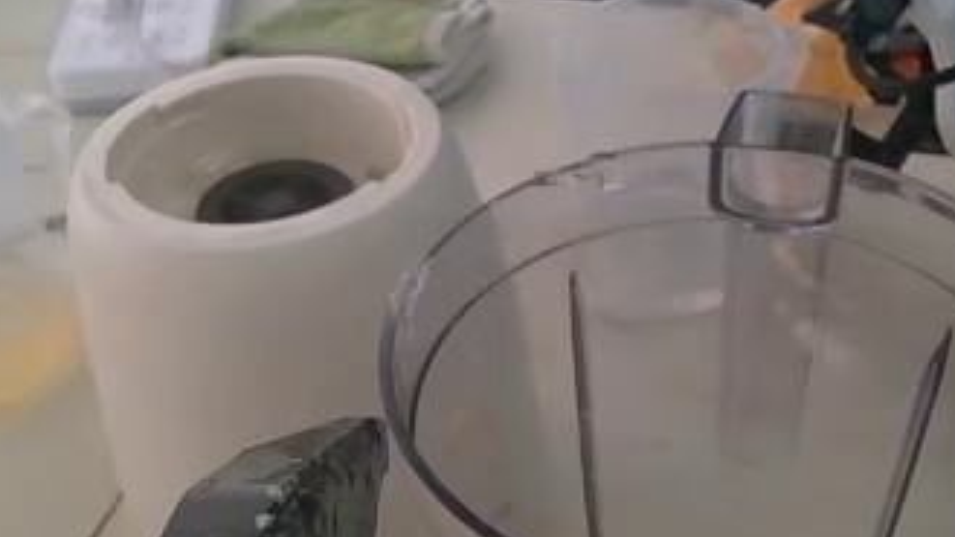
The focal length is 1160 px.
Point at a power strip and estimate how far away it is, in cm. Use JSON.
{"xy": [105, 59], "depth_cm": 63.6}
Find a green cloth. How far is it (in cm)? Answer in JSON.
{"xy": [378, 27], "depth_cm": 65.5}
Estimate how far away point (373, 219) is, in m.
0.296
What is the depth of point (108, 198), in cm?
30.0
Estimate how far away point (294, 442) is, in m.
0.089
